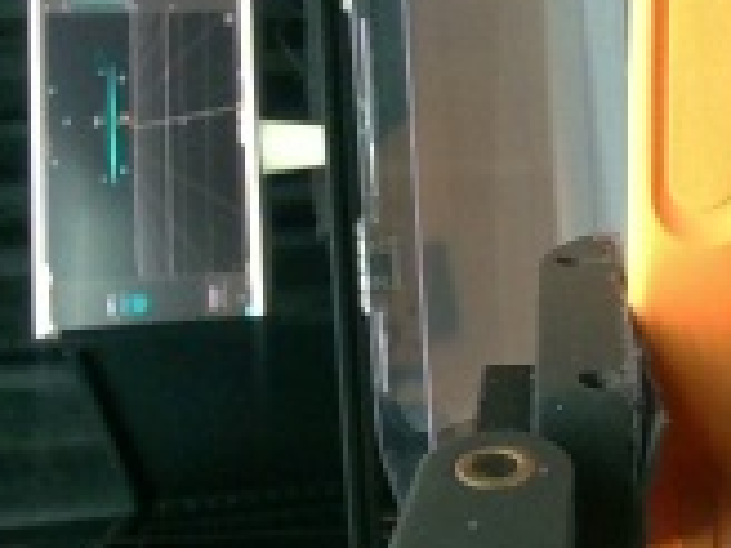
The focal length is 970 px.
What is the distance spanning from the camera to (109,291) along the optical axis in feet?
5.214

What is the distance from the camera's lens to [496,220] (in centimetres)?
17.1

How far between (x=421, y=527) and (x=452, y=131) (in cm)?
11.3

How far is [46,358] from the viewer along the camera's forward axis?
6.462 ft

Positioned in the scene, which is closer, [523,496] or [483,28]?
[523,496]

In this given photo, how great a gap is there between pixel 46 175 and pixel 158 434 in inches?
17.92

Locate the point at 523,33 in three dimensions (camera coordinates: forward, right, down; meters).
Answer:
(0.169, 0.028, -0.043)

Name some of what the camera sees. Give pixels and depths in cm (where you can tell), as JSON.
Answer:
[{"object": "clear box wall", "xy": [470, 122]}, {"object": "phone case", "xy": [710, 73], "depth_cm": 8.0}]

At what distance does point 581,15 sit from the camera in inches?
6.66

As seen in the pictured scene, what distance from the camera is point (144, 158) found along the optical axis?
63.40 inches

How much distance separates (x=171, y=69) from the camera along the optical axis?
1.622 m

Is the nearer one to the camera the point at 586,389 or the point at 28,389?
the point at 586,389

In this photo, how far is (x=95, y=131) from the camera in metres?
1.622

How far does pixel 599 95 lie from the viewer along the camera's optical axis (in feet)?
0.555

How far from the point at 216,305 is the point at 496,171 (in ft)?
4.741

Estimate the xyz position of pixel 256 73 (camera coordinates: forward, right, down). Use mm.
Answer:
(1618, -164, -323)

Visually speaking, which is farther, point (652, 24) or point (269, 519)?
point (269, 519)
